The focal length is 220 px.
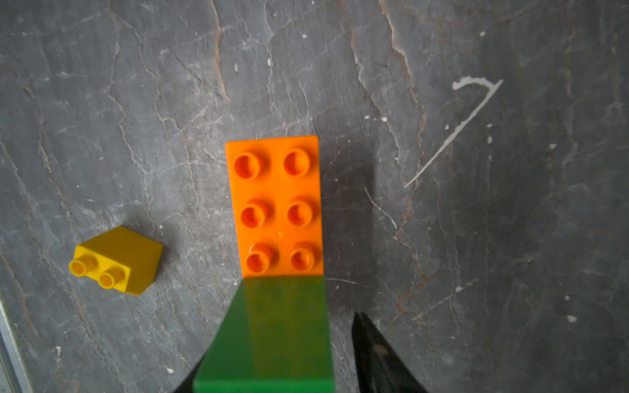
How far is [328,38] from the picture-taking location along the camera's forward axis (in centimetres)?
11.5

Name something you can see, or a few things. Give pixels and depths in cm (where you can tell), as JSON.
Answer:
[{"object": "orange brick", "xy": [276, 207], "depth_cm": 7.9}, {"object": "green brick", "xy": [272, 333]}]

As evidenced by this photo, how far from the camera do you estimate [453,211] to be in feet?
0.447

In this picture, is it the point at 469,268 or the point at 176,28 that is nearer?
the point at 176,28

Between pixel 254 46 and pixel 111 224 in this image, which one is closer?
pixel 254 46

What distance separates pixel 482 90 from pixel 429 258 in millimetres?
92

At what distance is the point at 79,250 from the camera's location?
0.373 ft

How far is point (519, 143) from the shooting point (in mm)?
127

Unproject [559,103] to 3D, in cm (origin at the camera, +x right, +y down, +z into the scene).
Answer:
(12.7, -4.5, 12.3)

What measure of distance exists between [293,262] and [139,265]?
0.346 ft

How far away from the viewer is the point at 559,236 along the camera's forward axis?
0.140 metres

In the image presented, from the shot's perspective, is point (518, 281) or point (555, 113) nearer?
point (555, 113)

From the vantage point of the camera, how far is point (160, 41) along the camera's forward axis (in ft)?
0.374

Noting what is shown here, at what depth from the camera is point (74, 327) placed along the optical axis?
0.514 feet

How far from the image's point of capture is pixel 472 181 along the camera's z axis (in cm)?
13.2

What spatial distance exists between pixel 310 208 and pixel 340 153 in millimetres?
60

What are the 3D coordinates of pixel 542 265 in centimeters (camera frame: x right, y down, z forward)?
(14.0, 4.0, 14.4)

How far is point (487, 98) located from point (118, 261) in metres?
0.216
